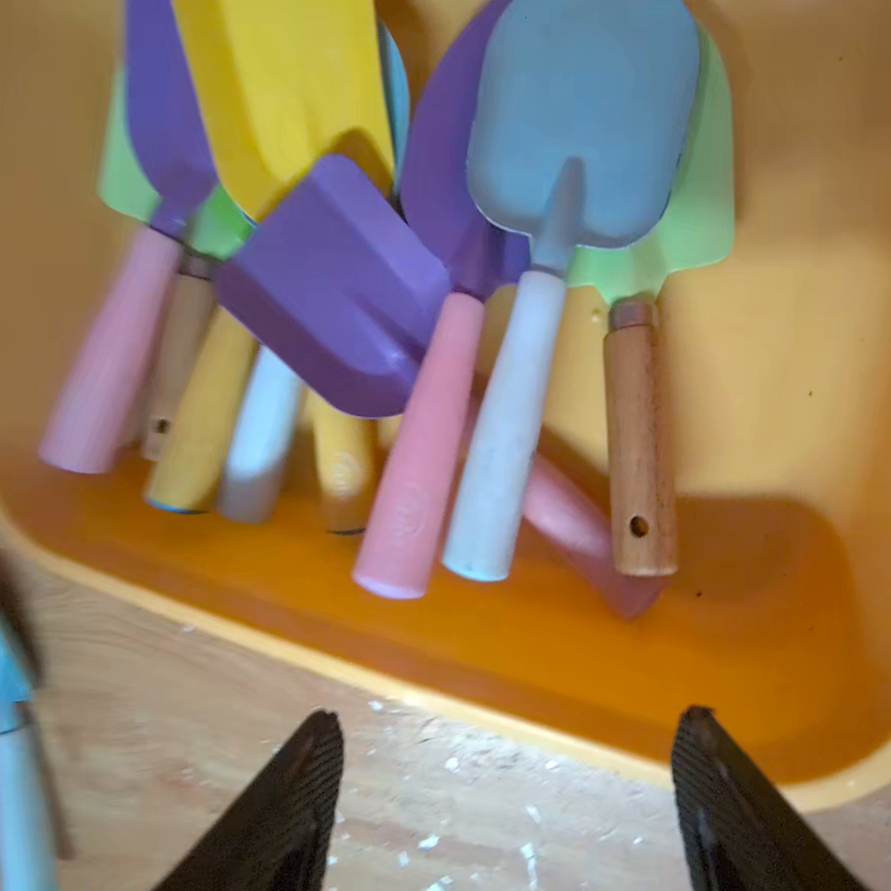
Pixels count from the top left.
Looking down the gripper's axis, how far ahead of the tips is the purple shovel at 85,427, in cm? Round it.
13 cm.

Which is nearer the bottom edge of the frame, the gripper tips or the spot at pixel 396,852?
The spot at pixel 396,852.

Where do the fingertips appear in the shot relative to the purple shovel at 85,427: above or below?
Below.

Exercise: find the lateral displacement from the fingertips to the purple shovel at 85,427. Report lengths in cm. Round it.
18 cm to the left.

